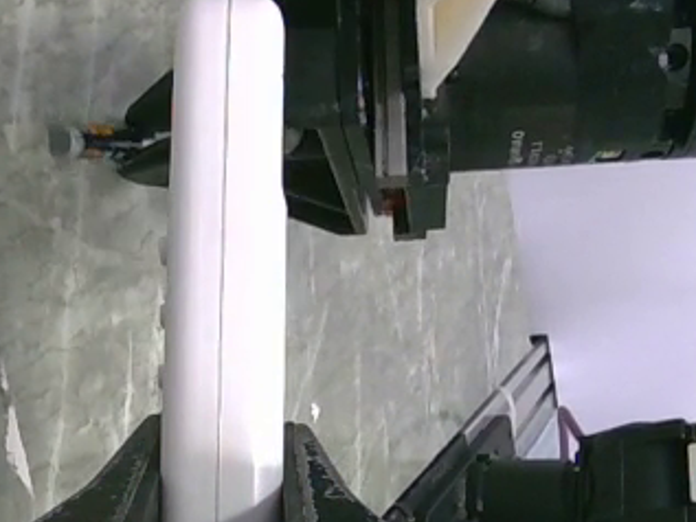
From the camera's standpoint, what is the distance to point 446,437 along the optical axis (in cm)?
54.4

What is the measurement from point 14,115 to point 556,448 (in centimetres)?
68.0

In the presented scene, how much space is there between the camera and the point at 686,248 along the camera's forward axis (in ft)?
2.490

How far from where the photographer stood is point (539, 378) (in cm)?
77.8

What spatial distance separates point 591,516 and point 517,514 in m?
0.048

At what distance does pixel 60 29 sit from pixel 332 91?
0.124m

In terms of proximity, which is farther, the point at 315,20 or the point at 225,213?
the point at 315,20

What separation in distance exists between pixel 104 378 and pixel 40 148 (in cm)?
7.2

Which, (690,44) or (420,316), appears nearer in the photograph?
(690,44)

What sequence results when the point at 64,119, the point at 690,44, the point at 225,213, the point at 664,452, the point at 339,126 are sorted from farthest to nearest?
the point at 664,452
the point at 64,119
the point at 690,44
the point at 339,126
the point at 225,213

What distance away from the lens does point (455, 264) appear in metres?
0.604

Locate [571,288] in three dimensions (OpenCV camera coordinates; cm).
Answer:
(20.2, 2.6, 80.2)

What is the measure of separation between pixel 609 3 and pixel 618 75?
0.016 m

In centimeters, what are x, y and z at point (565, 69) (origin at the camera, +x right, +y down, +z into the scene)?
(4.9, -4.4, 20.7)

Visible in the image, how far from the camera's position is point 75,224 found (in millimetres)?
258

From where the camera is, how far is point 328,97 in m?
0.181

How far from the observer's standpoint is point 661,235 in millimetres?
764

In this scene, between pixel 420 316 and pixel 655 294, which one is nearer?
pixel 420 316

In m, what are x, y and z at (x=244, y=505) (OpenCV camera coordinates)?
(-0.013, 0.030, 0.102)

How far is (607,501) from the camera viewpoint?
0.485m

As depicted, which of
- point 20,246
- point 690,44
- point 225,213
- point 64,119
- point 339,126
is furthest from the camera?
point 64,119

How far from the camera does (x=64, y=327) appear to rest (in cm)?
24.7
